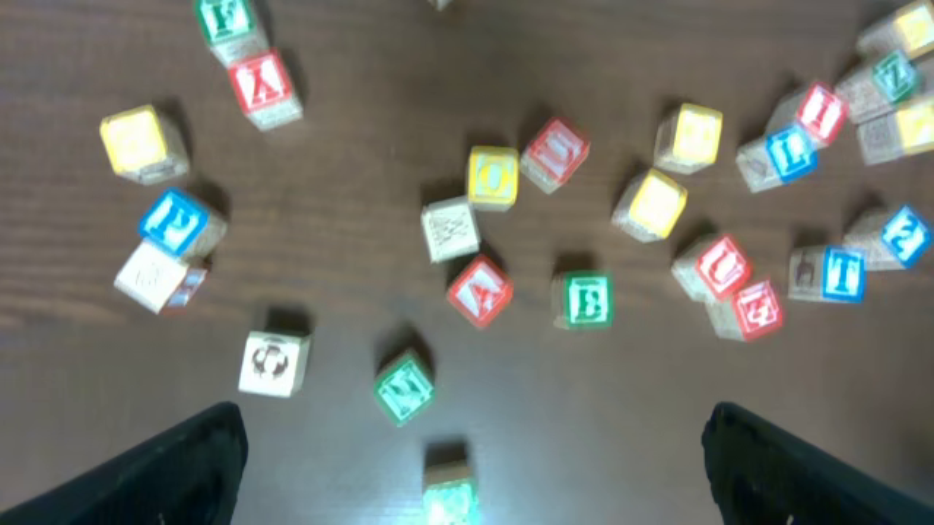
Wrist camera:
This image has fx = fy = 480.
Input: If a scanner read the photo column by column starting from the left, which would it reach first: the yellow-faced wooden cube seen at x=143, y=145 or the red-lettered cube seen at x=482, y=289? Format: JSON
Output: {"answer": "the yellow-faced wooden cube"}
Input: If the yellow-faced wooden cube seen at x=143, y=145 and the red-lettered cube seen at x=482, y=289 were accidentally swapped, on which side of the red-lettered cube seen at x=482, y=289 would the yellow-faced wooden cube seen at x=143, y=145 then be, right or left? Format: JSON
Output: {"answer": "right"}
